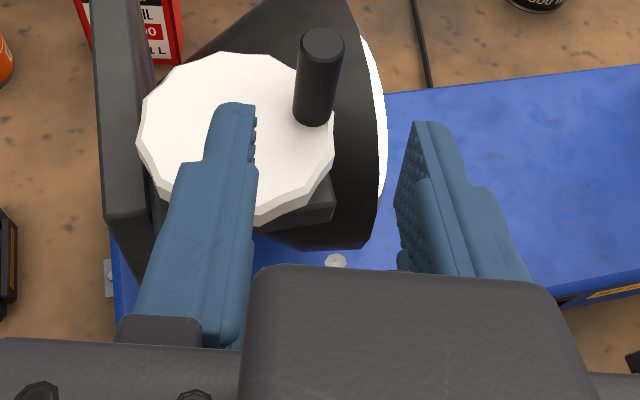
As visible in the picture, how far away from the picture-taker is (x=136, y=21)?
1.075ft

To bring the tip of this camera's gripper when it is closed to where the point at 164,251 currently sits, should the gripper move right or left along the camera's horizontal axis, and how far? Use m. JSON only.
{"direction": "left", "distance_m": 0.030}

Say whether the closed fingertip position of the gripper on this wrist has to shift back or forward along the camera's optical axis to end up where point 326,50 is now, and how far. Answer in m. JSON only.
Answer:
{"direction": "forward", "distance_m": 0.036}

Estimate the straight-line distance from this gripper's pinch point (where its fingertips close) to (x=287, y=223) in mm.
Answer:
105

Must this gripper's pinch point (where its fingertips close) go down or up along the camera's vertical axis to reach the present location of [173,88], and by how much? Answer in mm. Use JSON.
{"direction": "up", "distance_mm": 32}

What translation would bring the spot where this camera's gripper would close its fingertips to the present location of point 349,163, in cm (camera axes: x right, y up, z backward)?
(1.4, 0.8, -15.6)

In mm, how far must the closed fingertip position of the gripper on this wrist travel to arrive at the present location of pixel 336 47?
55

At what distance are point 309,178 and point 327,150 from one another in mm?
15

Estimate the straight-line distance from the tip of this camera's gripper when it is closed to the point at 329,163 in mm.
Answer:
68

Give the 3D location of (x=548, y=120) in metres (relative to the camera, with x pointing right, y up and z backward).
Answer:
(0.236, 0.082, -0.586)

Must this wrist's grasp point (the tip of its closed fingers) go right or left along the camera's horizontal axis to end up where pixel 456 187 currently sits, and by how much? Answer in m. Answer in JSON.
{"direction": "right", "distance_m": 0.028}

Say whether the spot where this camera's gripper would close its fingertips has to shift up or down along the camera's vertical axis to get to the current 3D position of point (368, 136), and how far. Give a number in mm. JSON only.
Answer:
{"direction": "up", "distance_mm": 22}

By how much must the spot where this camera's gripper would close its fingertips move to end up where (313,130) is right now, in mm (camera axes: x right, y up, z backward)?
(-5, 15, -69)

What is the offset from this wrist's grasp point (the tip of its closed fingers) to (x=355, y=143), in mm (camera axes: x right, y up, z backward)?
(17, 19, -153)

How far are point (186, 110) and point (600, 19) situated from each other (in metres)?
0.76

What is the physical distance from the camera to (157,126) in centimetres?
21.9

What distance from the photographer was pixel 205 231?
10.5cm

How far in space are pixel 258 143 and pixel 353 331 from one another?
0.18 m

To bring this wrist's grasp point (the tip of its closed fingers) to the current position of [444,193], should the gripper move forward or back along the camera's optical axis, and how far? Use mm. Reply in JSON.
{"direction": "back", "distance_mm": 33}

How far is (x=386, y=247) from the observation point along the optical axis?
49.9cm
